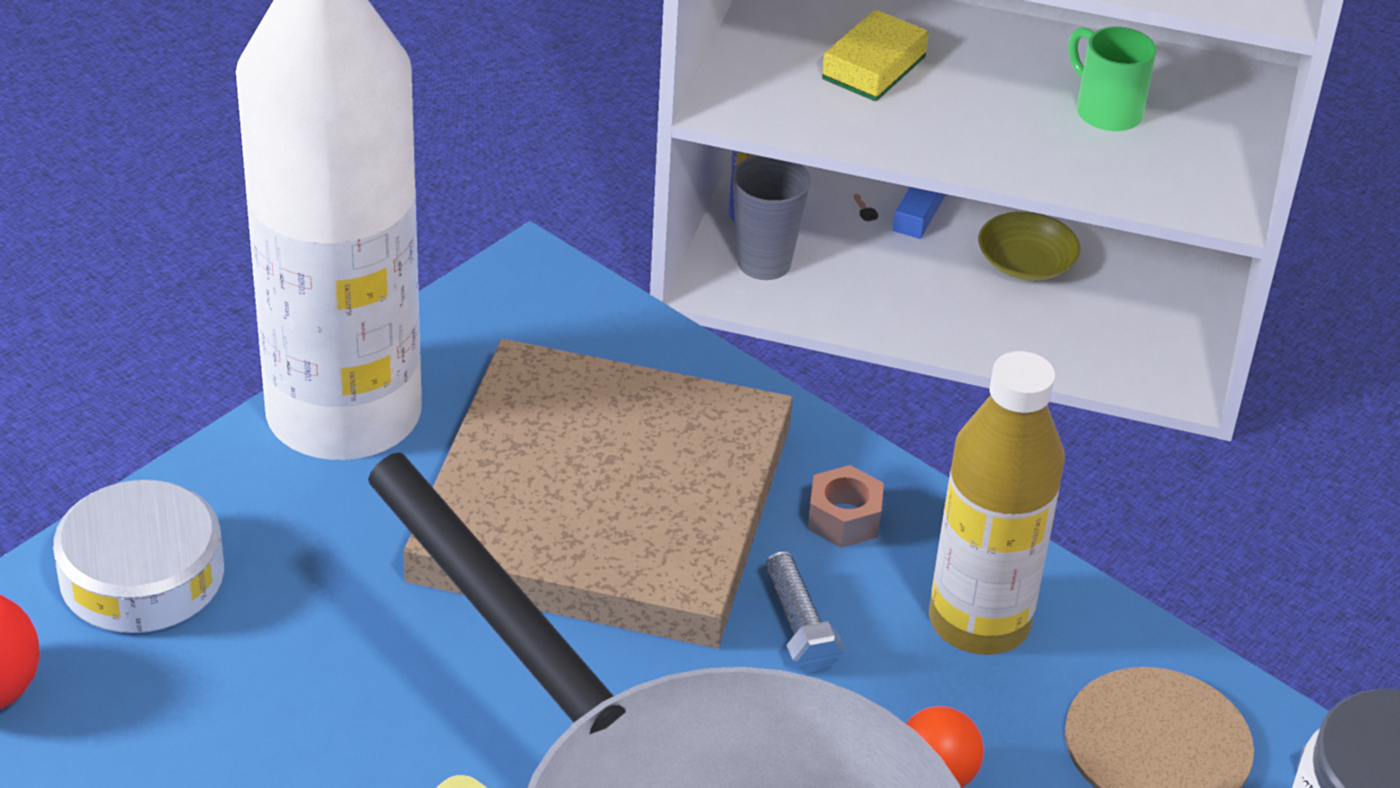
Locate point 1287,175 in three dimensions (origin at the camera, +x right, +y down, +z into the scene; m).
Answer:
(0.542, -0.202, 2.415)

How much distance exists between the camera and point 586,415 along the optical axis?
1453 mm

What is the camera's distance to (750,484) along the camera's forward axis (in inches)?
55.86

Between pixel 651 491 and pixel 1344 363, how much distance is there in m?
1.50

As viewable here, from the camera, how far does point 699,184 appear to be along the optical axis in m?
2.78

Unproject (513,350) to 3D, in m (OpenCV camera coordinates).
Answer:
(-0.106, -0.025, 1.490)

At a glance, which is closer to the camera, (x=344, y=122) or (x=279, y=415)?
(x=344, y=122)

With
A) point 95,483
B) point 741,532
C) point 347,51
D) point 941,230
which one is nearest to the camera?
point 347,51

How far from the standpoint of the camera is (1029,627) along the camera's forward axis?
137.5 centimetres

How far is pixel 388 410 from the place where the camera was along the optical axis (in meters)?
1.44

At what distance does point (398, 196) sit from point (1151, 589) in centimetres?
129.9

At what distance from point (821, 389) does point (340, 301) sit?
1.33 metres

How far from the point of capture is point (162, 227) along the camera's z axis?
280.7cm

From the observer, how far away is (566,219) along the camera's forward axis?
2.85 meters

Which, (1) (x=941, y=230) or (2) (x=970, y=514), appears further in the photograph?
(1) (x=941, y=230)

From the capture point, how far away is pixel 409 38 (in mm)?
3088

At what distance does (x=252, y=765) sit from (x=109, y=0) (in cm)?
199.6
